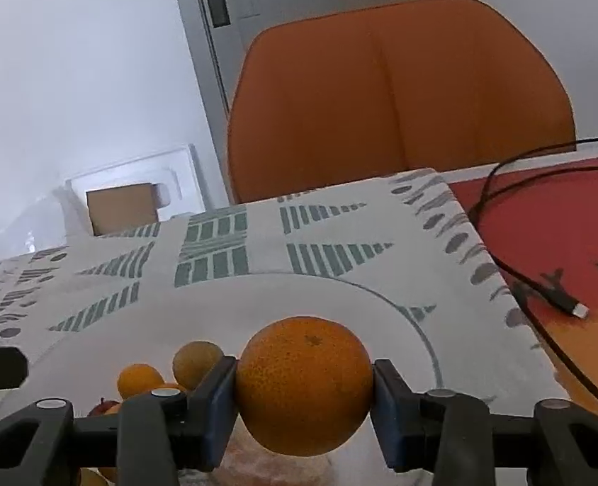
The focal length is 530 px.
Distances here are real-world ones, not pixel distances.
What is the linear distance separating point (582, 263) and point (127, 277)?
330 millimetres

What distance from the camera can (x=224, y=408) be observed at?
110 mm

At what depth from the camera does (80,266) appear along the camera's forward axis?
0.449m

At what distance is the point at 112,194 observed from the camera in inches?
65.31

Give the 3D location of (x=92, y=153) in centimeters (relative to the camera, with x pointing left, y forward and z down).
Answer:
(68.3, 164.5, -29.6)

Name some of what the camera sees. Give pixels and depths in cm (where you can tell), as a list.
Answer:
- black cable (542, 285)
- plate (292, 299): 26.9 cm
- small red fruit (104, 404)

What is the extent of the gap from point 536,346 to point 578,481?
17.1cm

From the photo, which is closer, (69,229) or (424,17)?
(424,17)

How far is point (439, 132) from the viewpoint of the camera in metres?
0.707

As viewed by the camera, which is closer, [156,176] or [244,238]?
[244,238]

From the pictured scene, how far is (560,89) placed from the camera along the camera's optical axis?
2.057ft

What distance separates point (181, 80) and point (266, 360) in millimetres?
1582

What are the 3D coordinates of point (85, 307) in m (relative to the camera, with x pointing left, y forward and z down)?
(0.159, 0.370, 0.048)

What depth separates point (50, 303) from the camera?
1.274ft

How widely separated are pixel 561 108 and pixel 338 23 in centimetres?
33.3

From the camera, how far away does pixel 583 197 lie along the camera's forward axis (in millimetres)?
381

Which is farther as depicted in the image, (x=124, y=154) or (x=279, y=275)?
(x=124, y=154)

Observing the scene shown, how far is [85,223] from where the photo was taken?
5.401ft
